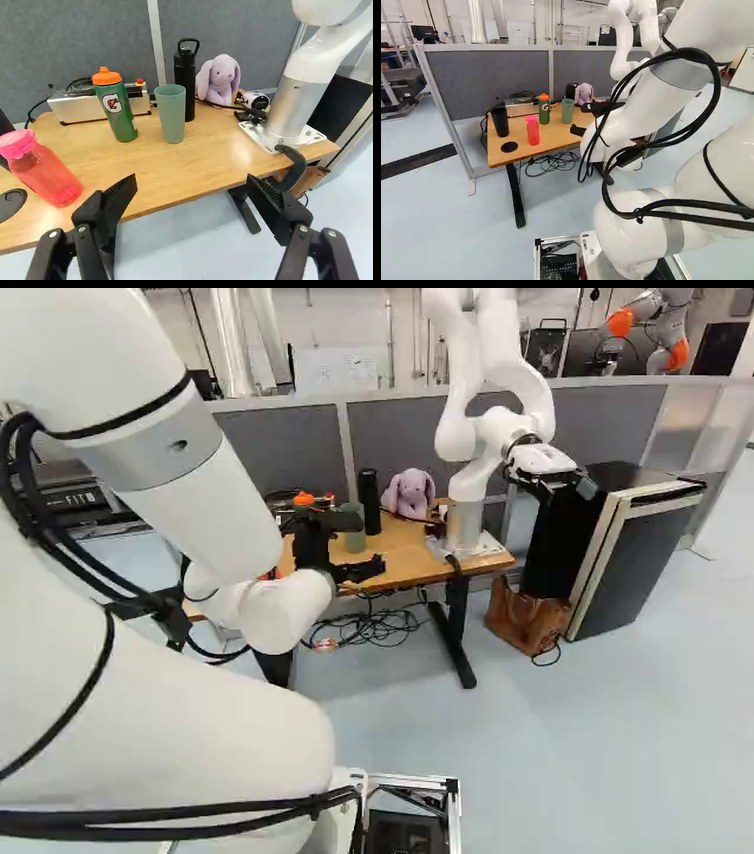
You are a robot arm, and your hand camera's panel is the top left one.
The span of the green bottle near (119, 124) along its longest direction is 22 cm.
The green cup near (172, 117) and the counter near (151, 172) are 16 cm apart.
